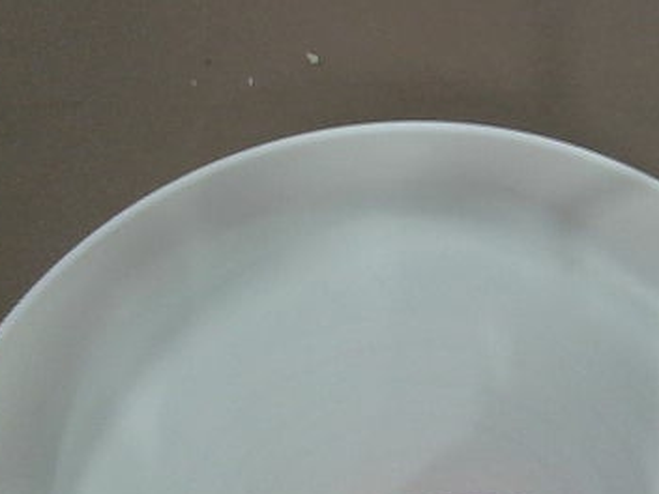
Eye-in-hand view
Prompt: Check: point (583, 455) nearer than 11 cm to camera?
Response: No.

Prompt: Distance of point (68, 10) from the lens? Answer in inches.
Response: Approximately 7.6 in.

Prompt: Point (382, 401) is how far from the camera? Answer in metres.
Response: Point (382, 401) sits about 0.177 m away.

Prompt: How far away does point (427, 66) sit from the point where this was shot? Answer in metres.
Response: It's 0.181 m away.

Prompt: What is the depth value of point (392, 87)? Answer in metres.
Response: Roughly 0.182 m.

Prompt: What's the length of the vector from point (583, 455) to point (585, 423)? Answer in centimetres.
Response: Roughly 0.6 cm in a straight line.

